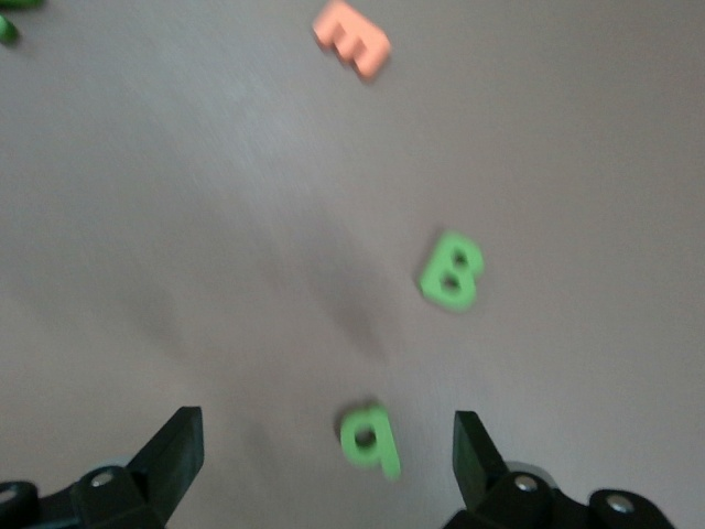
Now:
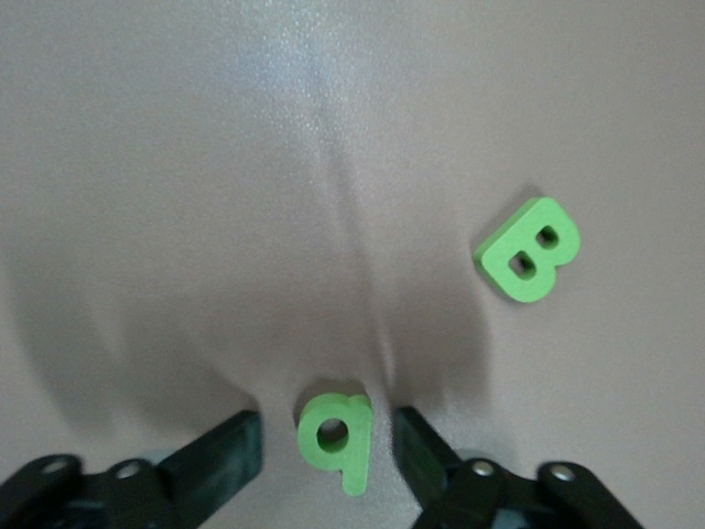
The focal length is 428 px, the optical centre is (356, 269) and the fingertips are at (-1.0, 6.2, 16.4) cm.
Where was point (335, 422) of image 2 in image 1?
[364, 428]
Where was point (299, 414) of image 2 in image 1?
[339, 431]
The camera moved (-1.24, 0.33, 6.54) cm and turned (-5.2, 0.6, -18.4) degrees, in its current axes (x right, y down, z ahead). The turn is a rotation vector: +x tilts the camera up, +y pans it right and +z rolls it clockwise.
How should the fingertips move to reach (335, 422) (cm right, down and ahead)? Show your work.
Match in image 1: (364, 428)
Lens distortion: small
Without the rotation = (364, 428) rotated by (5.2, -0.6, 18.4) degrees = (316, 380)
Shift in y = 380 - 422 = -42 px
Pixels from centre = 380 - 269 = 111 px
Depth = (focal length * move down - pixels from centre * move ahead) / shift = (428 * 0.33 - 111 * 6.54) / (-42) = (141.24 - 725.94) / (-42) = -584.7 / (-42) = 13.9 cm
Right of the camera = (x - centre x) * depth / focal length = (335 - 356) * 13.9 / 428 = -0.7 cm
Down from the camera = (y - centre y) * depth / focal length = (422 - 269) * 13.9 / 428 = 5.0 cm
Offset = (right, down, depth) - fingertips = (-0.7, 5.0, 13.9) - (-1.0, 6.2, 16.4) = (0.3, -1.2, -2.5) cm
Between the fingers? maybe
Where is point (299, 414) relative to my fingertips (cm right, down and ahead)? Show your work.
Match in image 1: (339, 431)
Lens distortion: small
Without the rotation = (339, 431) rotated by (5.2, -0.6, 18.4) degrees = (292, 375)
Shift in y = 375 - 414 = -39 px
Pixels from centre = 375 - 269 = 106 px
Depth = (focal length * move down - pixels from centre * move ahead) / shift = (428 * 0.33 - 106 * 6.54) / (-39) = (141.24 - 693.24) / (-39) = -552 / (-39) = 14.2 cm
Right of the camera = (x - centre x) * depth / focal length = (299 - 356) * 14.2 / 428 = -1.9 cm
Down from the camera = (y - centre y) * depth / focal length = (414 - 269) * 14.2 / 428 = 4.8 cm
Offset = (right, down, depth) - fingertips = (-1.9, 4.8, 14.2) - (-1.0, 6.2, 16.4) = (-0.9, -1.4, -2.2) cm
Between the fingers? maybe
